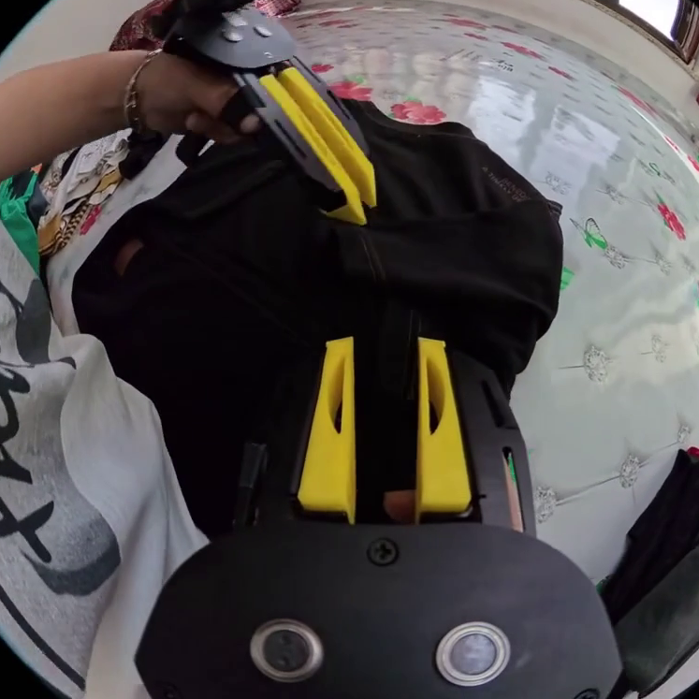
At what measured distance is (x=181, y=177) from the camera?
30.6 cm

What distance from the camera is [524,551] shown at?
1.49 inches

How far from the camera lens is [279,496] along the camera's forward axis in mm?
62

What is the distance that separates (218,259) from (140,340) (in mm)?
134

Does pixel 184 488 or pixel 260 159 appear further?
pixel 260 159

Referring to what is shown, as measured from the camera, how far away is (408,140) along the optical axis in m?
0.27

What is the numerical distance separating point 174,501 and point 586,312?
0.44m

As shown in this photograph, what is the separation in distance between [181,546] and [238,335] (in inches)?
7.93

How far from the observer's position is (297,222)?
0.26 meters

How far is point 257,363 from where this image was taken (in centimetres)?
22.7

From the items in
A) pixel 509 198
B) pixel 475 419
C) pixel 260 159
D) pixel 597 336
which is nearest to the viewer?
pixel 475 419

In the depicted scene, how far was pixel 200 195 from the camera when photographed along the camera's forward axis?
28.9 centimetres

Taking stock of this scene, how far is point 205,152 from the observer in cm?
31.3

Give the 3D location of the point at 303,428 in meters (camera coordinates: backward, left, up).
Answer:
(-0.079, 0.014, -0.024)

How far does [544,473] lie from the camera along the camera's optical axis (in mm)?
172

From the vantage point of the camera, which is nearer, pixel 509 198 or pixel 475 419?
pixel 475 419

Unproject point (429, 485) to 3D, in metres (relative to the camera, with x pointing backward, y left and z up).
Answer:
(-0.060, -0.020, -0.035)

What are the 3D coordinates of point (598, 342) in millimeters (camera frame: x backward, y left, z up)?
(-188, -246, 8)

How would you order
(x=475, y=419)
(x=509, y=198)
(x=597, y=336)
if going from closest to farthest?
(x=475, y=419) < (x=597, y=336) < (x=509, y=198)

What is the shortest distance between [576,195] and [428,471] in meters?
0.41

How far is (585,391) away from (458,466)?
223 millimetres

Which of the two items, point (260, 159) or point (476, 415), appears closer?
point (476, 415)

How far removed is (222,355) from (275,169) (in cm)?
23.3
